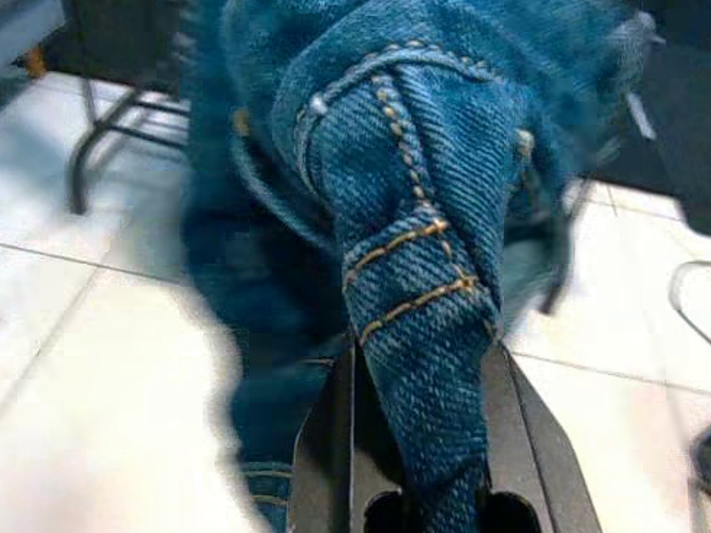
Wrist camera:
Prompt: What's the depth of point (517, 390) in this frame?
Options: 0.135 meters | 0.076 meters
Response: 0.076 meters

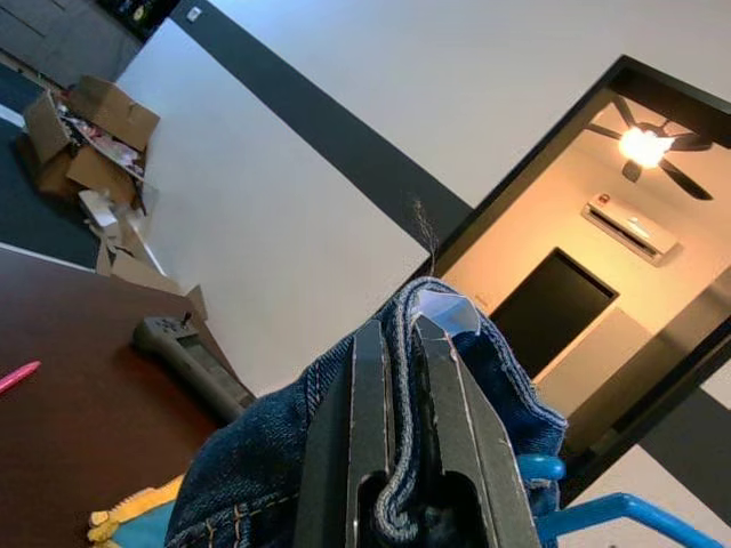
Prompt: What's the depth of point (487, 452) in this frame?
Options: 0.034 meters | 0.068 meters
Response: 0.068 meters

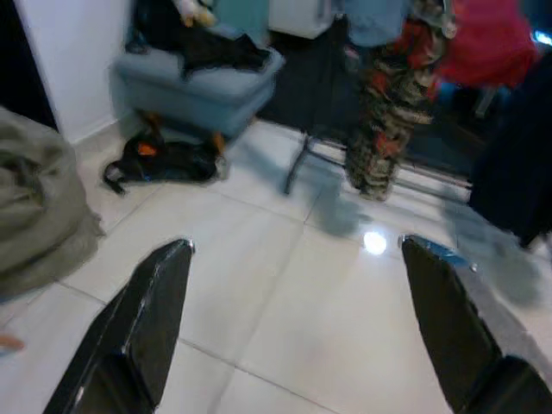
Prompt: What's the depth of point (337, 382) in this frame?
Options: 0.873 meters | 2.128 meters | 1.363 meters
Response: 0.873 meters

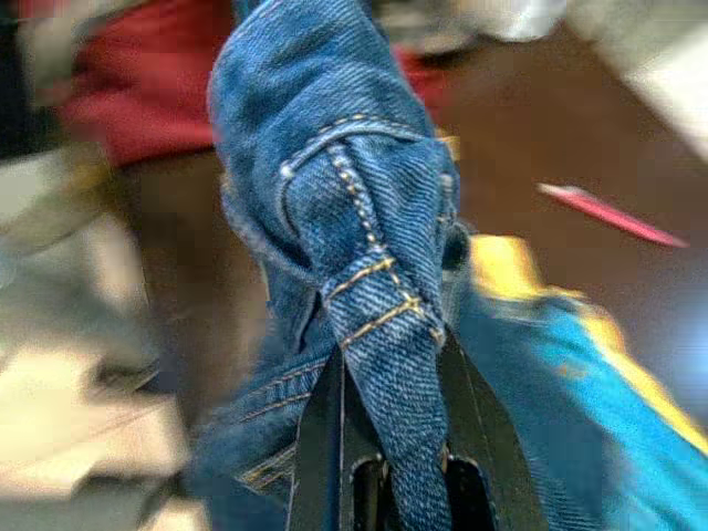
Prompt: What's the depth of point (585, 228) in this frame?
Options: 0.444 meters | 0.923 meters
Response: 0.444 meters

